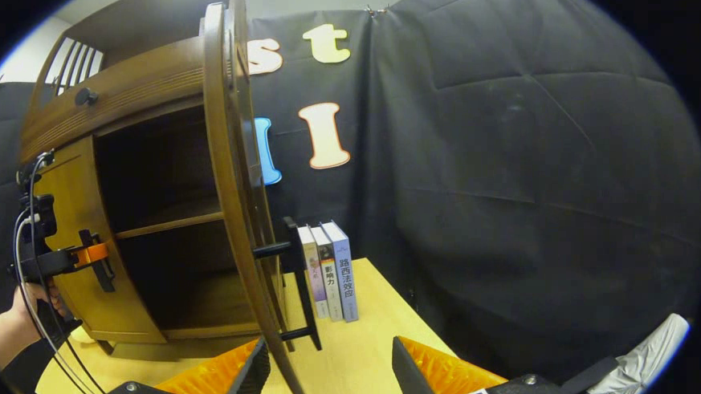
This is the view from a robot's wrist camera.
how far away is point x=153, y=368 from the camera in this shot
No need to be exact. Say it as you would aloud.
three hundred thirty-nine millimetres
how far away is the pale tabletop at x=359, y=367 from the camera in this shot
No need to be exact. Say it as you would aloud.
three hundred ninety-four millimetres
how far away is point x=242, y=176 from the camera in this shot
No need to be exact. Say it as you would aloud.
three hundred sixty-three millimetres
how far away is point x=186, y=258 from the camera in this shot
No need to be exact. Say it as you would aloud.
six hundred forty-nine millimetres
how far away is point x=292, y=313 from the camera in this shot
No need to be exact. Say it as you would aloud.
six hundred six millimetres
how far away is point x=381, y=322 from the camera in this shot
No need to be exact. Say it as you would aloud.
five hundred thirty-nine millimetres
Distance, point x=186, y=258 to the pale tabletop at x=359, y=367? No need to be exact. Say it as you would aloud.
six hundred seven millimetres
